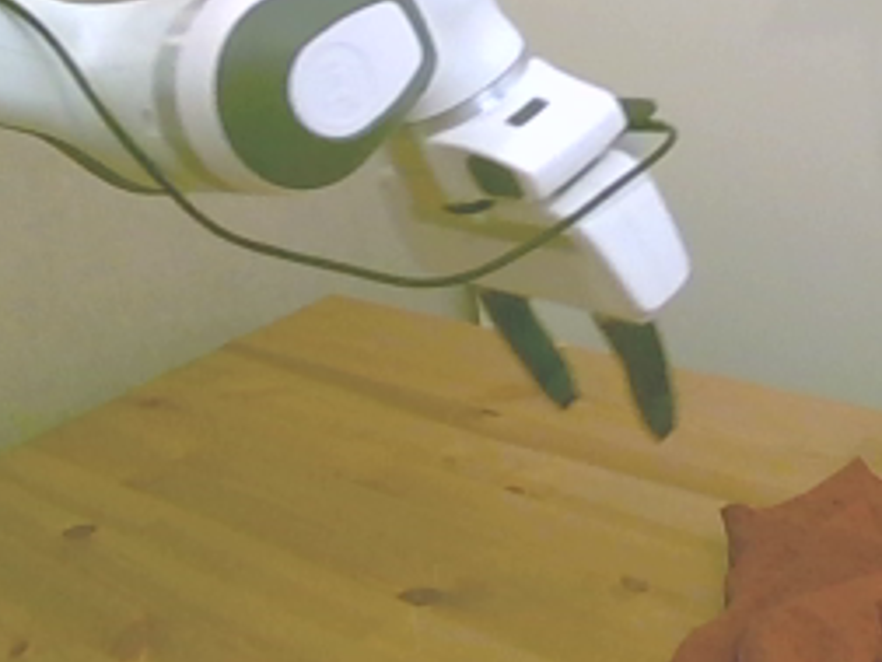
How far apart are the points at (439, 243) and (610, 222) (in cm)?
17.7
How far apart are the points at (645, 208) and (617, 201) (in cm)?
1.5
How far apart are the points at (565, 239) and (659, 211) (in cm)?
5.2
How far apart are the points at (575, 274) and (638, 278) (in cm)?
5.3
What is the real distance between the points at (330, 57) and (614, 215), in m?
0.15
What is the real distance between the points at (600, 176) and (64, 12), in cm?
25.6
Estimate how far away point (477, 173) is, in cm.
64.5
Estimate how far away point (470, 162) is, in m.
0.64
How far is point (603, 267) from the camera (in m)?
0.65
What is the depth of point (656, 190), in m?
0.64
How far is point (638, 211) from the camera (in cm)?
63.1
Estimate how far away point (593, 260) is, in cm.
65.4
